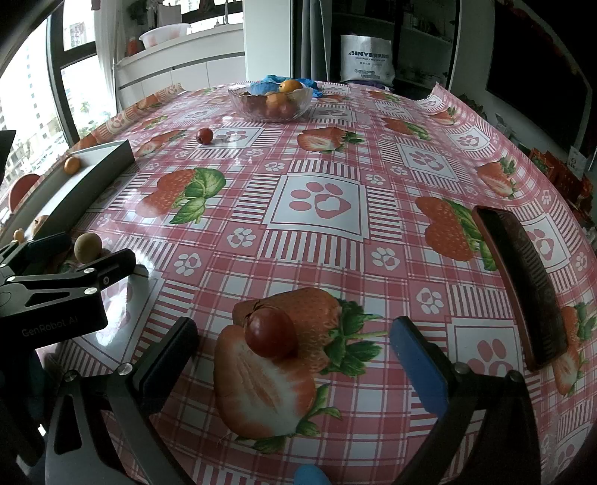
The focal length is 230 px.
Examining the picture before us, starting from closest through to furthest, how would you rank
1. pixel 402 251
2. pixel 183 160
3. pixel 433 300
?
pixel 433 300 → pixel 402 251 → pixel 183 160

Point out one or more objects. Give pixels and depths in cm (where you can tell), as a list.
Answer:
- small dark-red fruit (270,332): 9.4 cm
- dark brown tray (522,283)

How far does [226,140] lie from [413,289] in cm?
26.6

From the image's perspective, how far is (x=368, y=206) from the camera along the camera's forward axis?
0.570 ft

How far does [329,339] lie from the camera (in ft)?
0.360

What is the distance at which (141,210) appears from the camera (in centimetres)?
17.7

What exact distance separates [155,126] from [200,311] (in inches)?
16.64

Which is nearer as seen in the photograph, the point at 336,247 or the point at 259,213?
the point at 336,247

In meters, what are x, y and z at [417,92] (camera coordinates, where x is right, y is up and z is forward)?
(0.921, 1.203, 1.192)

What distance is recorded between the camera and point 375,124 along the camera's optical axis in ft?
0.995

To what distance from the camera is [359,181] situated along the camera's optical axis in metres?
0.196

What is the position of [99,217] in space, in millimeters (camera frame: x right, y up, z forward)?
(-205, 40, 176)

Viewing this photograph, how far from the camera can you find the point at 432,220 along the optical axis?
16.6 centimetres

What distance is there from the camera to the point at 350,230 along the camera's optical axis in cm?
15.7

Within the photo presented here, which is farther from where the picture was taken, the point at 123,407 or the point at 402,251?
the point at 402,251

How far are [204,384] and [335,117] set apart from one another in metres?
0.370

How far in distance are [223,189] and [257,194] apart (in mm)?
33

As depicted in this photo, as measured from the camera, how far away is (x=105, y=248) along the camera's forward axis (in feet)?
0.490
